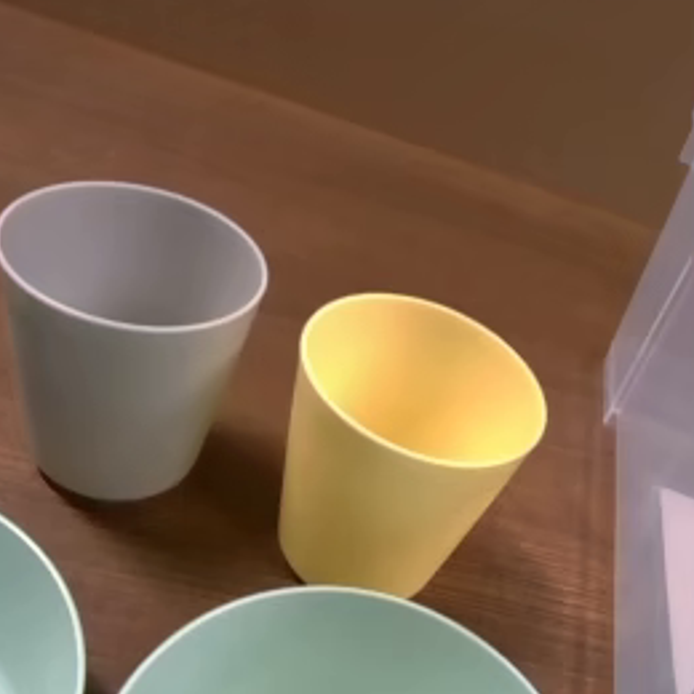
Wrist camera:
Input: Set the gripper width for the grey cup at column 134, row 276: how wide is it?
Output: ~69 mm
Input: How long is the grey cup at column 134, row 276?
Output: ~99 mm
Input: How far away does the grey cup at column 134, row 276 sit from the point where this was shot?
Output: ~293 mm
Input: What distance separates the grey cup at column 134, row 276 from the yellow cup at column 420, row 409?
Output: ~107 mm
